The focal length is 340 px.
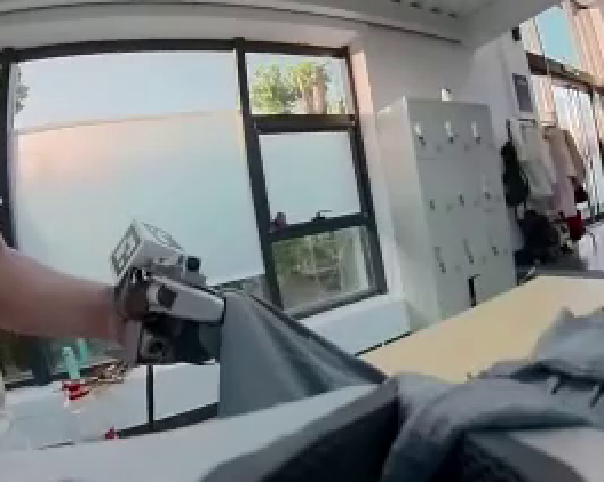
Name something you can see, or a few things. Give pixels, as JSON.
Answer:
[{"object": "fabric", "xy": [433, 423]}]

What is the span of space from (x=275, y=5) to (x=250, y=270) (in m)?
1.939

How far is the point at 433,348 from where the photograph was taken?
2.348ft

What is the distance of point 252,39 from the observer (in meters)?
2.551

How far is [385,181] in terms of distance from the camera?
2564 millimetres

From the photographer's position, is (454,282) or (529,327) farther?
(454,282)

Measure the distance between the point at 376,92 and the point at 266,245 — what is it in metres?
1.486

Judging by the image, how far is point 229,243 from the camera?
2.509 metres

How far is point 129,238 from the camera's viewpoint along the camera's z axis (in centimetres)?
41.8

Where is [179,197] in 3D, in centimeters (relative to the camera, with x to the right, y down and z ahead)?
(-84.9, -28.9, 241.5)

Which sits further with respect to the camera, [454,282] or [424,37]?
[424,37]

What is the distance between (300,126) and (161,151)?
1046 mm

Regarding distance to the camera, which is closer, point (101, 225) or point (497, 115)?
point (101, 225)

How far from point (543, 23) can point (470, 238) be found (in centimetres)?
447.8

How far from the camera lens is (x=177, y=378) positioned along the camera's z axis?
2115 mm

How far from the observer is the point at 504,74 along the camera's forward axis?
3.109 metres

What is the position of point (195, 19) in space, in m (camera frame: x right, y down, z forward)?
(-0.807, -1.491, 2.170)

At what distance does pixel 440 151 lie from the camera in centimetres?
224.2
